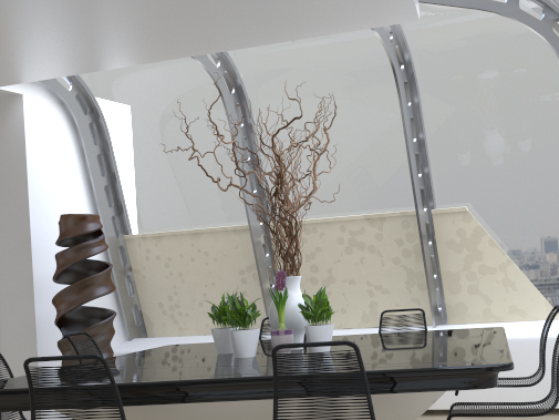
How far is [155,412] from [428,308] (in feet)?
13.9

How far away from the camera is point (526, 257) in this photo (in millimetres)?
8059

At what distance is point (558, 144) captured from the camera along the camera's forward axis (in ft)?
25.4

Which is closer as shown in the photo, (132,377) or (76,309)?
(132,377)

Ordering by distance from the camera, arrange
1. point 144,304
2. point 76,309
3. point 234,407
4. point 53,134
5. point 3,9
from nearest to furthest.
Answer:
point 234,407
point 3,9
point 76,309
point 53,134
point 144,304

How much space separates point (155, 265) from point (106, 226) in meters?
0.58

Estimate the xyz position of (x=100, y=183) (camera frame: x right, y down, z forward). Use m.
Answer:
(-1.65, -0.24, 9.38)

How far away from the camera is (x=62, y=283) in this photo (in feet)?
27.1

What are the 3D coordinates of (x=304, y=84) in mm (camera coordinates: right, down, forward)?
(224, -1063, 8486)

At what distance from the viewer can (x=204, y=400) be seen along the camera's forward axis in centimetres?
428

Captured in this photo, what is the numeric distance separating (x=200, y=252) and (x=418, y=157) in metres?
2.34

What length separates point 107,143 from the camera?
31.1ft

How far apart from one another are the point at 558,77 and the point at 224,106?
2.81m

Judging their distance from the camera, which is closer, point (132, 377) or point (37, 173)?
point (132, 377)

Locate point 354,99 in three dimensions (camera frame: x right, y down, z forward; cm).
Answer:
(64, -93, 837)

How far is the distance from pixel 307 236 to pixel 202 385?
4625mm

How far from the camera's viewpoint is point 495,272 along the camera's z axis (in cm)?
814

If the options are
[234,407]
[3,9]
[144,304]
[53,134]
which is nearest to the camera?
[234,407]

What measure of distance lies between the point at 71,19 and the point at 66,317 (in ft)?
9.11

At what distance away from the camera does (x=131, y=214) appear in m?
9.58

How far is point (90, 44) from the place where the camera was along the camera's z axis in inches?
280

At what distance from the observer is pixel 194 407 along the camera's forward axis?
4.60 m

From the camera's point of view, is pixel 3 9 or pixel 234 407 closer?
pixel 234 407
